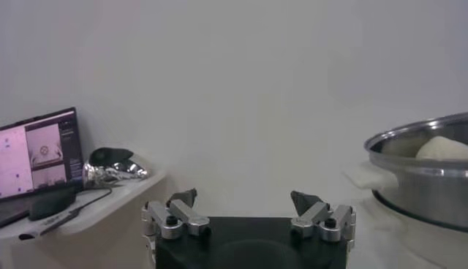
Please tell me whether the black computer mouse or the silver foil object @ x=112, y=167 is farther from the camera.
the silver foil object
